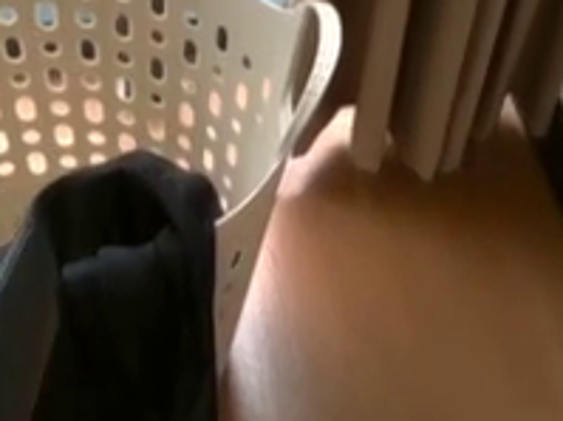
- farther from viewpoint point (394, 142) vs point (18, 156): point (394, 142)
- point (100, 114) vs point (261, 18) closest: point (261, 18)
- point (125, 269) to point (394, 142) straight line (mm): 647
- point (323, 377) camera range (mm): 896
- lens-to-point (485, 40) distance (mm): 931
